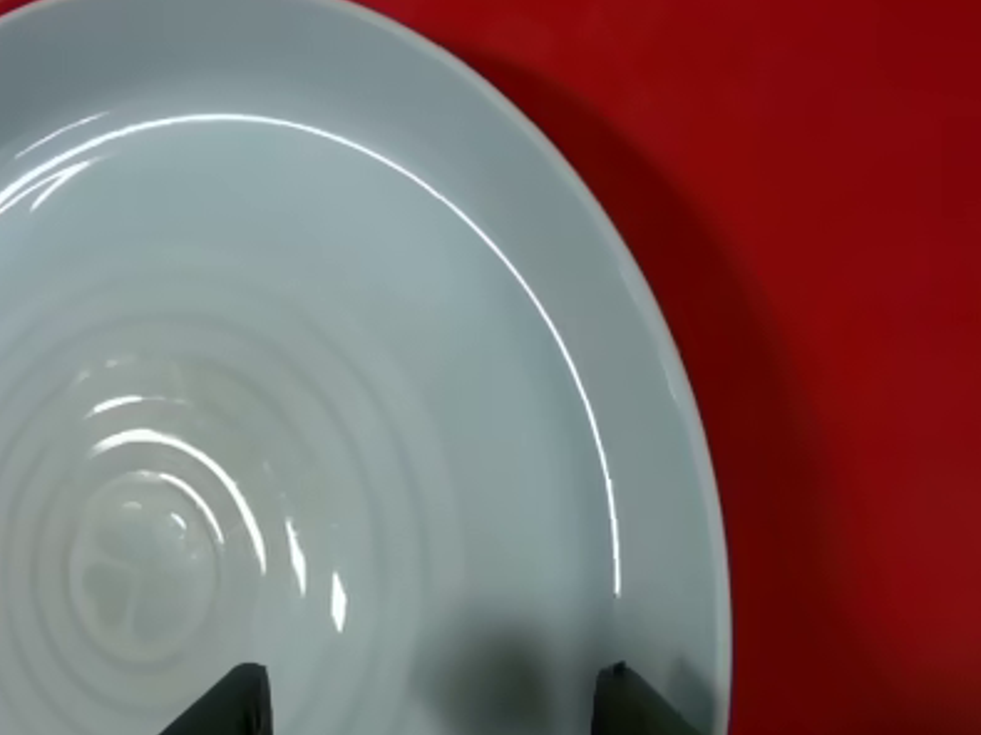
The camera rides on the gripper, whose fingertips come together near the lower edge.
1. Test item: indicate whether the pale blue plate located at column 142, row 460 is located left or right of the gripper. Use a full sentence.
Relative to my fingers, the pale blue plate located at column 142, row 460 is on my left.
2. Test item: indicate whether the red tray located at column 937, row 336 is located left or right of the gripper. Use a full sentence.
Relative to my fingers, the red tray located at column 937, row 336 is on my right.
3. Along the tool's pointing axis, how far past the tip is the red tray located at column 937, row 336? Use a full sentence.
Projected onto the approach axis, the distance from the fingertips to the red tray located at column 937, row 336 comes to 28 millimetres.
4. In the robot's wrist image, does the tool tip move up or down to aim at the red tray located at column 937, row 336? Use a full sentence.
In the camera picture, the vertical way to aim at the red tray located at column 937, row 336 is up.
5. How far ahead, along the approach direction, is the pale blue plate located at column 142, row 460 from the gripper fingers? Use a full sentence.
The fingertips would draw level with the pale blue plate located at column 142, row 460 after a forward move of 45 millimetres.
